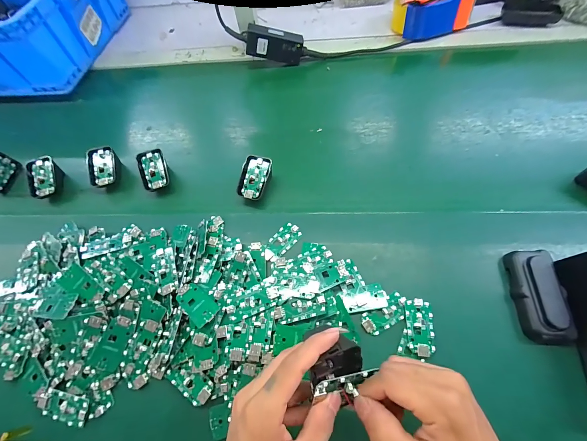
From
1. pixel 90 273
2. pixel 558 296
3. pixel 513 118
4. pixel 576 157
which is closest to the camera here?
pixel 558 296

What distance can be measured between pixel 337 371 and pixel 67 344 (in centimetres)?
33.1

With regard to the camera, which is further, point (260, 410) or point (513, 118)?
point (513, 118)

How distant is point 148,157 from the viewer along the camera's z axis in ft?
1.530

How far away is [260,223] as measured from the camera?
1.411 ft

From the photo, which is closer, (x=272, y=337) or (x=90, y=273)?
(x=272, y=337)

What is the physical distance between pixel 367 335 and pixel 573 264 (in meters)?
0.258

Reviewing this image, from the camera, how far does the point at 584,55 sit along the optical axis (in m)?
0.625

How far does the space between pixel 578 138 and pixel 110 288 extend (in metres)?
0.754

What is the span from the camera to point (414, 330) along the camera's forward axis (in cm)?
33.8

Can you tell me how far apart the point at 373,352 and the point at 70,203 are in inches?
21.29

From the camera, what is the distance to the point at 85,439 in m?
0.317

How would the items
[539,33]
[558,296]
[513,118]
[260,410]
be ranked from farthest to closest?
[539,33] > [513,118] > [558,296] > [260,410]

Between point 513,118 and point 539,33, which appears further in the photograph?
point 539,33

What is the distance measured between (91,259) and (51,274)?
0.214 ft

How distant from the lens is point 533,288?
13.03 inches

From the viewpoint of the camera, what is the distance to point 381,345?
1.096 ft

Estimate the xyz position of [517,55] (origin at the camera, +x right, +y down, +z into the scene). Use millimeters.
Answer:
(530, -391, 659)

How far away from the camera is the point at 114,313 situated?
36.6 cm

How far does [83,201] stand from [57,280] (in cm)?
16.0

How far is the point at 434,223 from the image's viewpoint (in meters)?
0.437

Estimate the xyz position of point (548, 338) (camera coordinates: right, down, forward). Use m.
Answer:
(0.291, 0.135, 0.318)

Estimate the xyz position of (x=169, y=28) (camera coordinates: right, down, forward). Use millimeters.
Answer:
(-331, -512, 745)
